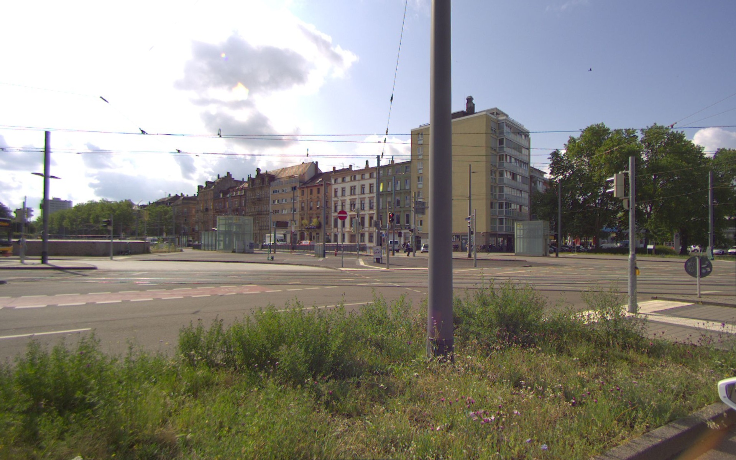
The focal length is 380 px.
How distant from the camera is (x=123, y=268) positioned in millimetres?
18463

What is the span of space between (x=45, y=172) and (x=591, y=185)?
6418cm

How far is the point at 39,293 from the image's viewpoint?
9.85 m

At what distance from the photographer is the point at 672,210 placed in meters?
55.7

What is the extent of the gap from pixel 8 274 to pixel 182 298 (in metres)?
11.0

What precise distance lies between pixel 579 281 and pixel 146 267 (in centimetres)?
1954

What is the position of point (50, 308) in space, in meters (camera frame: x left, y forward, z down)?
(6.56, 7.73, 1.50)

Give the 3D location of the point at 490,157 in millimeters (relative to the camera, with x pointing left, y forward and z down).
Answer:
(-20626, 65363, -12583)

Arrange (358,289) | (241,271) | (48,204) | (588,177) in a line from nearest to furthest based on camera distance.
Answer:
(358,289) < (241,271) < (48,204) < (588,177)

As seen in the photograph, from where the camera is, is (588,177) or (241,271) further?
(588,177)

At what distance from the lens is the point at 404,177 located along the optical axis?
75364 mm

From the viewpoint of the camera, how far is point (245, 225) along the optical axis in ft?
149

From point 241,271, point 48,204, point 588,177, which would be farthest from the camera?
point 588,177

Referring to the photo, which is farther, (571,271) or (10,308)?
(571,271)

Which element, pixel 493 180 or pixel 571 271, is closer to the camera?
pixel 571 271

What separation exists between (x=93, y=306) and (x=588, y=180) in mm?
64545

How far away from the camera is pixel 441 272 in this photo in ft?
58.9

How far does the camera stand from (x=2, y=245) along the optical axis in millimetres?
24554

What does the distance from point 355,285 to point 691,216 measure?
69.4 meters

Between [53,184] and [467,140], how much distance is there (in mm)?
25319

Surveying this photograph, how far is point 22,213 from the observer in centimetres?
2244

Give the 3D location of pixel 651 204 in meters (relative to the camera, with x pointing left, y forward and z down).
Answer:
(-43.61, 58.54, -4.21)

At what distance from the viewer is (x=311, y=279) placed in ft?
45.8
